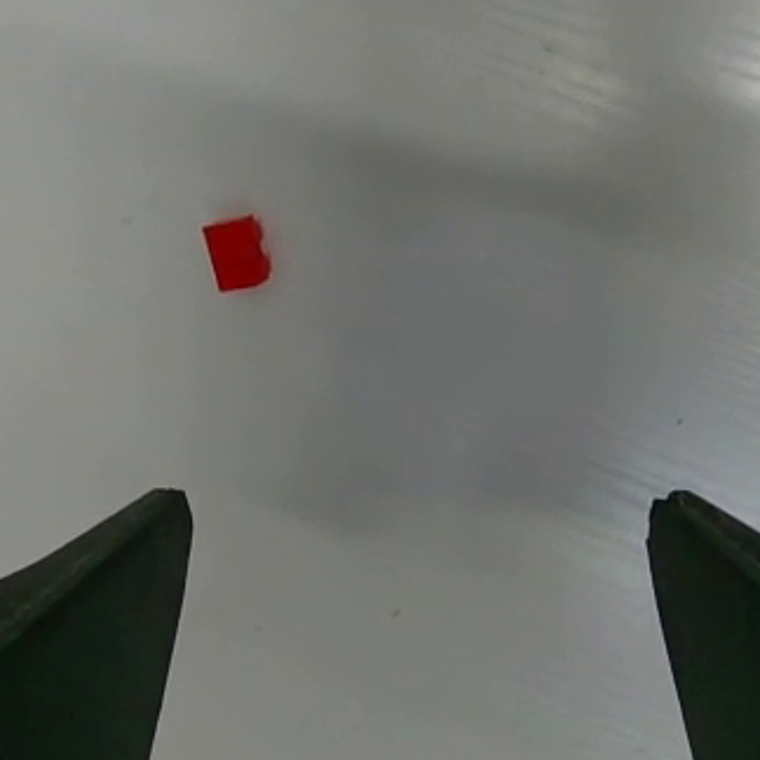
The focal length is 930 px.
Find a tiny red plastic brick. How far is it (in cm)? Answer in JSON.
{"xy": [238, 245], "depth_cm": 21.1}
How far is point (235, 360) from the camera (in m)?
0.226
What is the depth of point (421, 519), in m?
0.229
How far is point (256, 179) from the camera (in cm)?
20.9
